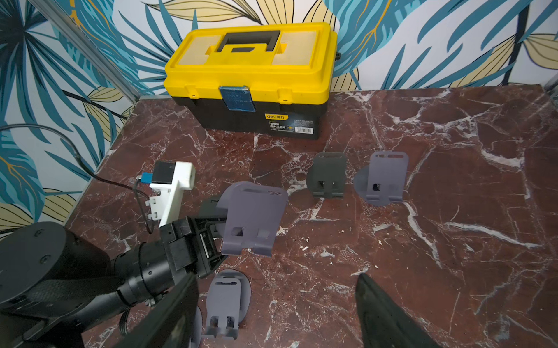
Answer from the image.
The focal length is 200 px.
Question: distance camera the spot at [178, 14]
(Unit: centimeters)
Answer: 46 cm

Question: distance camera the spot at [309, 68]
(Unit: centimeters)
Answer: 33 cm

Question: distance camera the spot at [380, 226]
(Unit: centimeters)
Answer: 38 cm

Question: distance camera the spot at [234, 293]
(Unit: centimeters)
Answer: 35 cm

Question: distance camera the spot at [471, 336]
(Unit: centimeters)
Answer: 29 cm

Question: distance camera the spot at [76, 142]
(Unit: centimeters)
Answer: 57 cm

